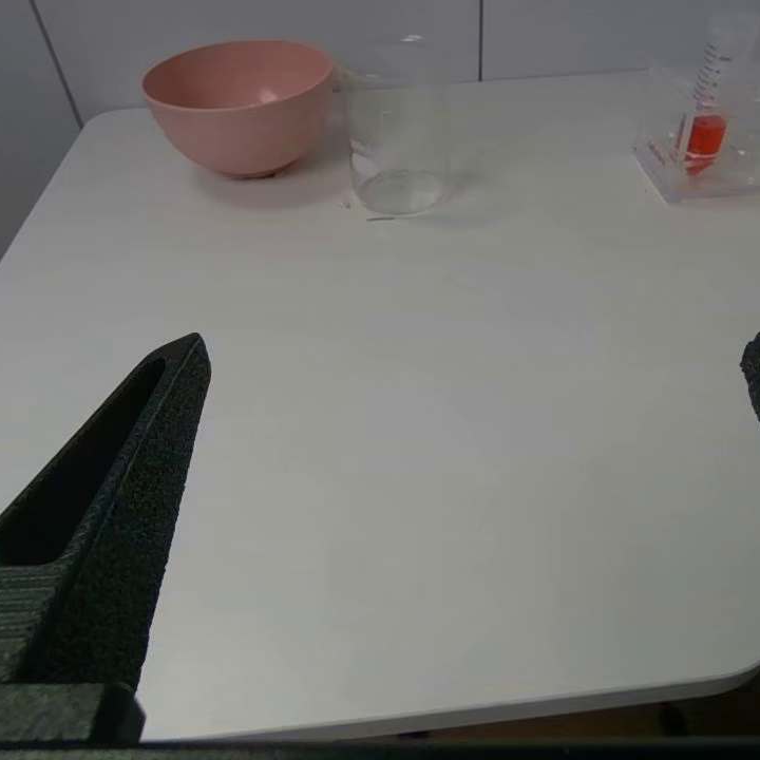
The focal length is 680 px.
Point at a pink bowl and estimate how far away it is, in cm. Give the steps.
Location: (252, 125)
Opposite edges: (150, 109), (327, 109)
Apparent span = 327 − 150 = 177 px
True span ≈ 12.9 cm
Distance = focal length × true span ÷ apparent span = 680 × 12.9 ÷ 177 = 49.6 cm
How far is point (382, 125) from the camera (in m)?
0.462
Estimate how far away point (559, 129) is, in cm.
58.5
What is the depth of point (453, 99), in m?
0.629
